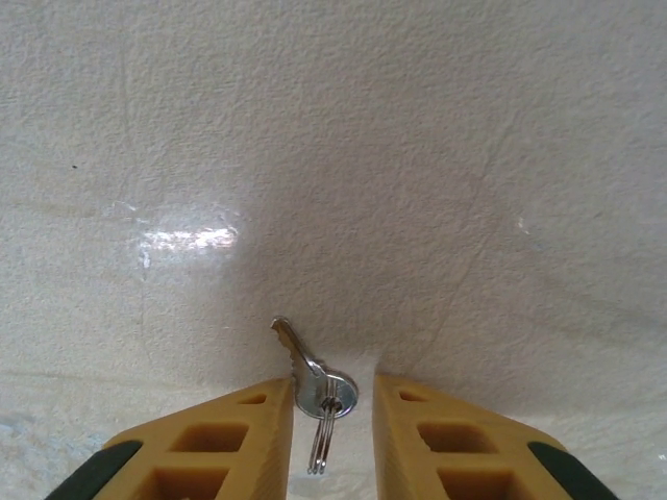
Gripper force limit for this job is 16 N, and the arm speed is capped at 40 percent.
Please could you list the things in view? Small silver keys on a ring, two orange-yellow gripper fingers with dark parts, and a pale surface.
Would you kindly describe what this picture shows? Small silver keys on a ring lie on a pale, textured surface between the two orange-yellow fingers of a gripper.
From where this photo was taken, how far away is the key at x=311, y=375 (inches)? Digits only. 3.5
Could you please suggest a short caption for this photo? Keys between gripper fingers
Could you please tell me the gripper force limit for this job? 16 N
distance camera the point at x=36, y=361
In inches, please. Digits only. 3.9
